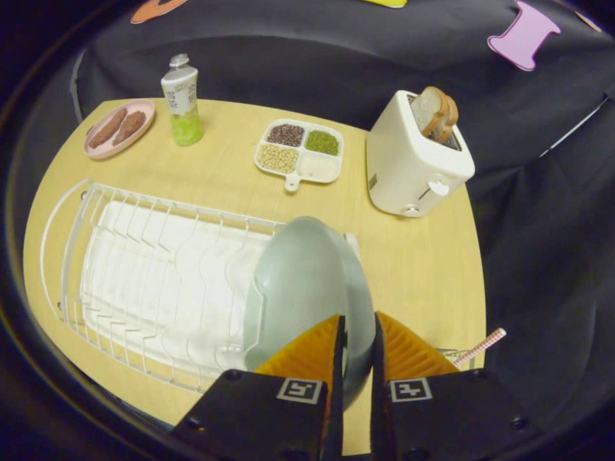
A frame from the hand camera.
Question: Is the pink-and-white checked handle @ x=481, y=345 nearer the camera than the wooden table @ x=410, y=263 is?
A: No
B: Yes
Answer: B

Question: Which is nearer to the camera, would you say: the spot at x=317, y=163 or the spot at x=162, y=250?
A: the spot at x=162, y=250
B: the spot at x=317, y=163
Answer: A

Question: So how far away from us is the white toaster @ x=414, y=158 in this picture?
A: 0.30 m
B: 0.70 m
C: 0.46 m
Answer: A

Question: How far is the spot at x=503, y=123 from where the picture was taken?
A: 0.44 m
B: 0.25 m
Answer: A

Question: Which one's nearer, the spot at x=416, y=109 or the spot at x=336, y=179?
A: the spot at x=416, y=109
B: the spot at x=336, y=179
Answer: A

